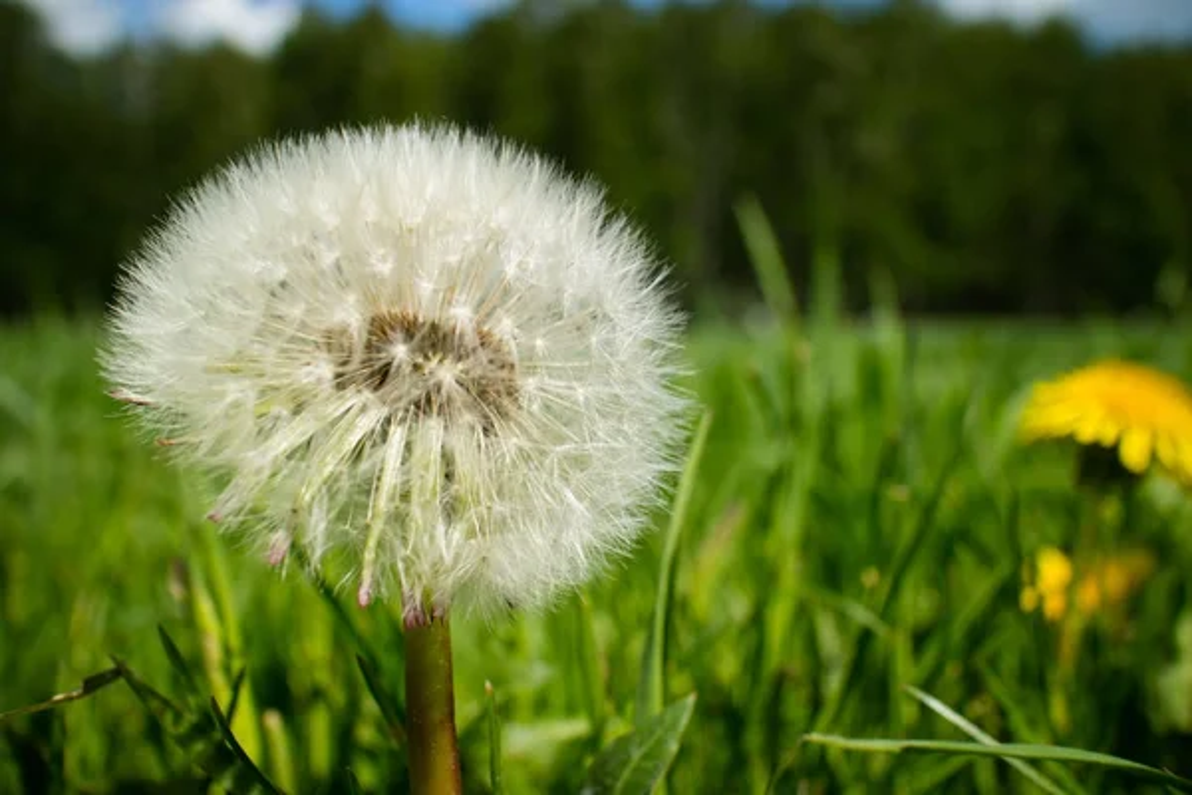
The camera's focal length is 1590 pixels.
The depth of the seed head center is 13 cm.
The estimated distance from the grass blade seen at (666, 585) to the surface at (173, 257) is 5 cm.
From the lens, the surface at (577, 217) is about 14 cm away.
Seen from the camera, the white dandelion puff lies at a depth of 13 cm.
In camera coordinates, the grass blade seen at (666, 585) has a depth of 14 cm.
